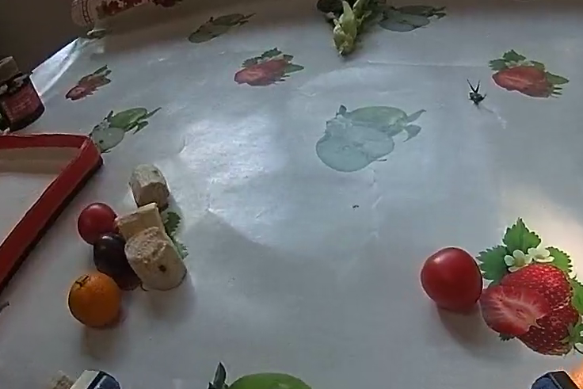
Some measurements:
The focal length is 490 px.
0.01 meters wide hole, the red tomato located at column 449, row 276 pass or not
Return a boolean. False
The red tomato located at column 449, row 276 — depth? Approx. 24.4 centimeters
